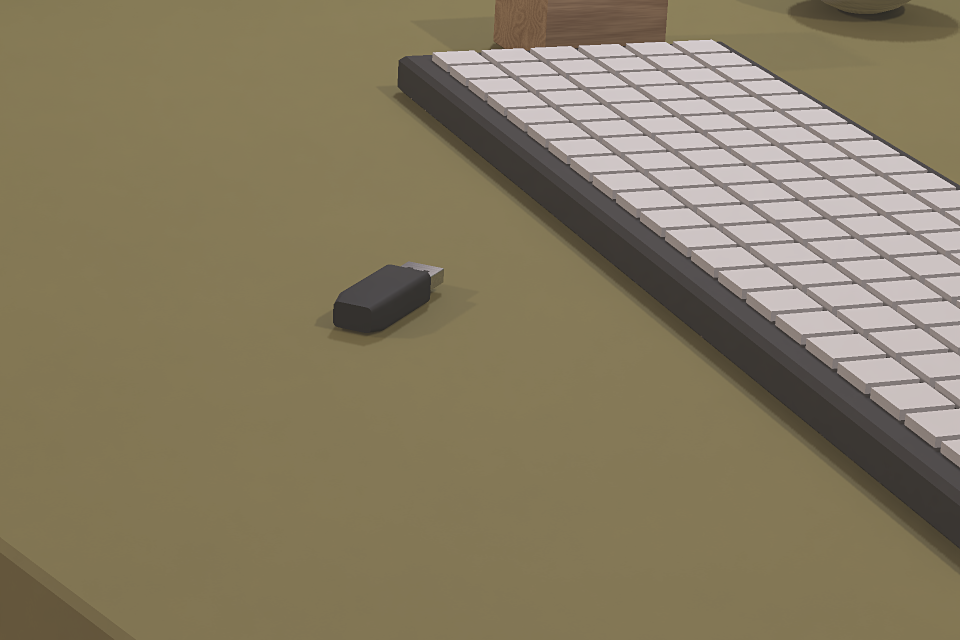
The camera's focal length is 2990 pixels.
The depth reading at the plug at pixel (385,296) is 33.5 in.
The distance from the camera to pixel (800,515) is 29.2 in.
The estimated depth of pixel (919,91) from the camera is 44.4 in.
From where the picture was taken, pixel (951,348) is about 32.2 in away.
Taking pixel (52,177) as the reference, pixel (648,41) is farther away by 6.3 in.
